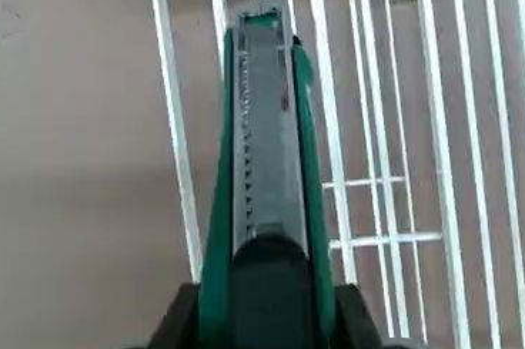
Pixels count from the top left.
Query: what move, relative to the hand itself, reaches the knife @ (x=264, y=151)
Tell me briefly.
Result: Travel 0.3 cm left, 4.3 cm up and 0.8 cm forward.
